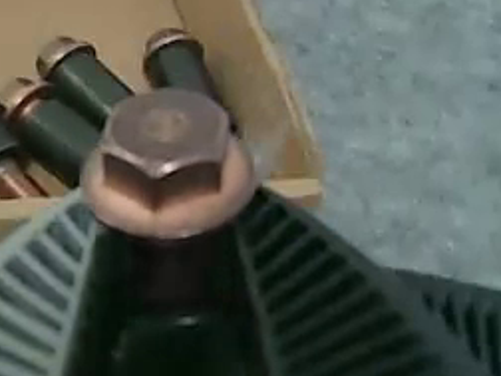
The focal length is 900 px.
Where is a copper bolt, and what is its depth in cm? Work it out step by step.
Location: (167, 176)
Opposite edges: (84, 193), (238, 141)
Apparent size = √((238 − 84)² + (193 − 141)²) = 163 px
Actual size ≈ 2.1 cm
Distance from the camera = focal length × actual size / apparent size = 900 × 2.1 / 163 = 11.6 cm
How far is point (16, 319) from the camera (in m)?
0.10
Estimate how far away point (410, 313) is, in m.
0.10
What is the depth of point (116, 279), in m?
0.11
